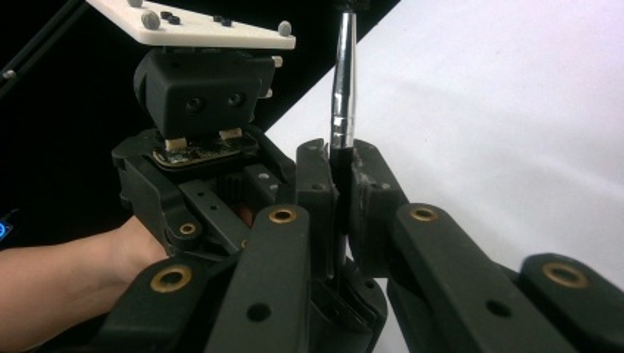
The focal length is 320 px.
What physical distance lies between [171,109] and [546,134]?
21.4 cm

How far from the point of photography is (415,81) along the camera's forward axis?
0.313m

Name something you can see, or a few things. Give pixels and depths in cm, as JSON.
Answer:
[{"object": "rod", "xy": [342, 96], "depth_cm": 9.8}]

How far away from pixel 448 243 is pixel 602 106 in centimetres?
19.4

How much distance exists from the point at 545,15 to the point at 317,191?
0.956 ft

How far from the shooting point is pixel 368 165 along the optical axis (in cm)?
9.5

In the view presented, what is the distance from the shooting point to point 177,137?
0.154 metres

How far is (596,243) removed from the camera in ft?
0.482

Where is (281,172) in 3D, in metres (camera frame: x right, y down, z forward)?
(-0.014, -0.002, 0.156)

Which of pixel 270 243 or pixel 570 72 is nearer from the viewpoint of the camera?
pixel 270 243

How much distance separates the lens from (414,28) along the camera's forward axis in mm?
378

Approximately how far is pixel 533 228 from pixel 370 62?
0.938 feet

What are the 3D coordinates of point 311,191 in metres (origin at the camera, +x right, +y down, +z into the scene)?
(0.000, 0.004, 0.081)

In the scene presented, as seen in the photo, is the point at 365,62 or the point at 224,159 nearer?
the point at 224,159

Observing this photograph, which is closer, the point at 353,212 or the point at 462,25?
the point at 353,212

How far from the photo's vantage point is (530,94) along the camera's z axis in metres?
0.220

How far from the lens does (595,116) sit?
0.183 metres

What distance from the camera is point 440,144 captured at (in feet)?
0.803
